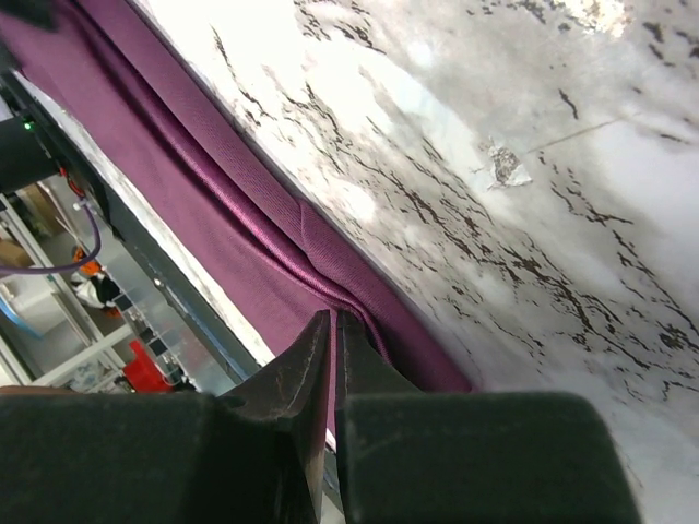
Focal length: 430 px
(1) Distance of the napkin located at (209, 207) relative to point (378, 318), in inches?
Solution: About 3.2 inches.
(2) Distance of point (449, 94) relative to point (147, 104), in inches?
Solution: About 5.1 inches.
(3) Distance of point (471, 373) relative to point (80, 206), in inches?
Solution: About 22.2 inches.
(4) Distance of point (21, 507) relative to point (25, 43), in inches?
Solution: About 9.0 inches.
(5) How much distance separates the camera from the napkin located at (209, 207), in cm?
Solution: 16.5 centimeters or so.
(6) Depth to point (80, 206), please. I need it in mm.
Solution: Roughly 531 millimeters from the viewpoint.
